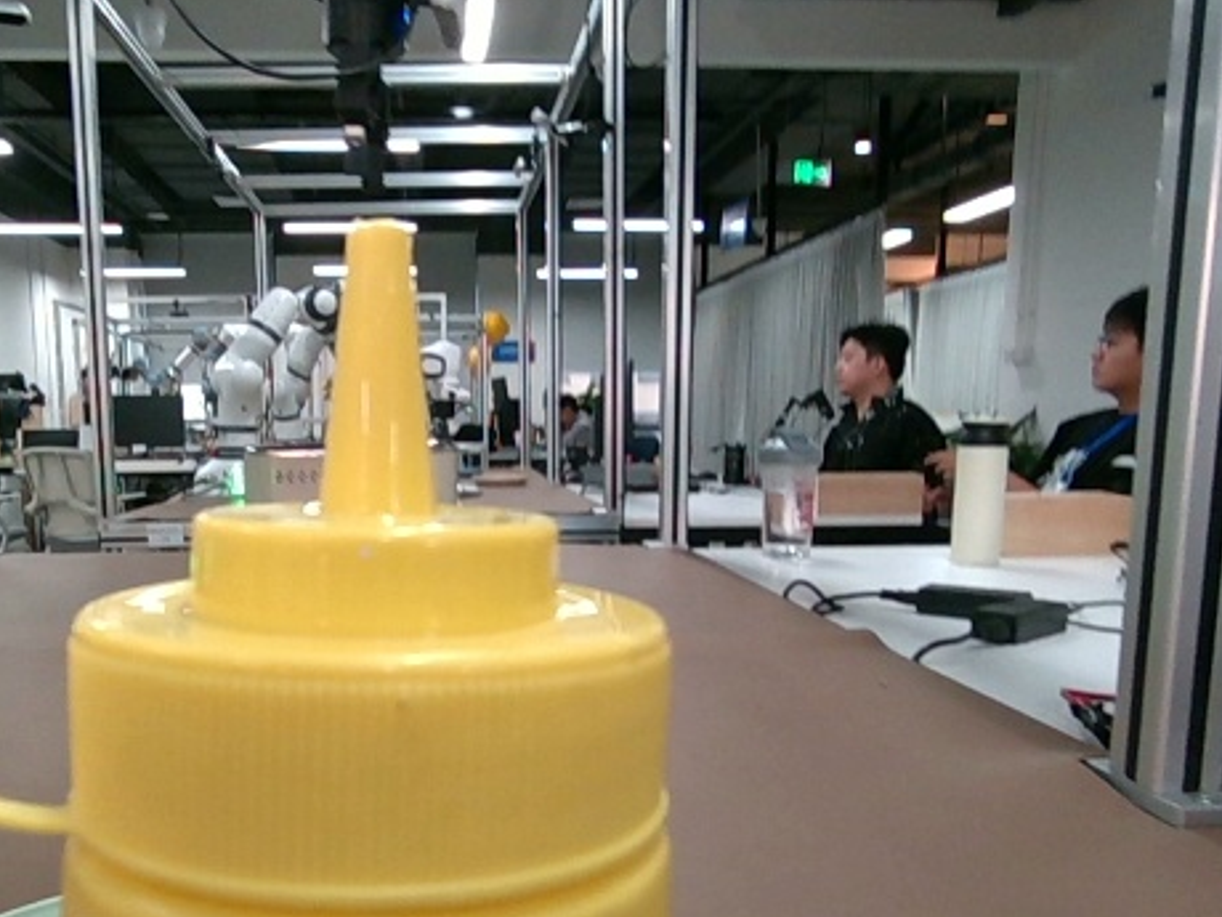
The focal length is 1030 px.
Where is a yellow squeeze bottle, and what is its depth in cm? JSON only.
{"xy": [365, 913], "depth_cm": 8.1}
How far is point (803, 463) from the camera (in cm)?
156.2
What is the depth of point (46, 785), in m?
0.586
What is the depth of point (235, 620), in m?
0.089
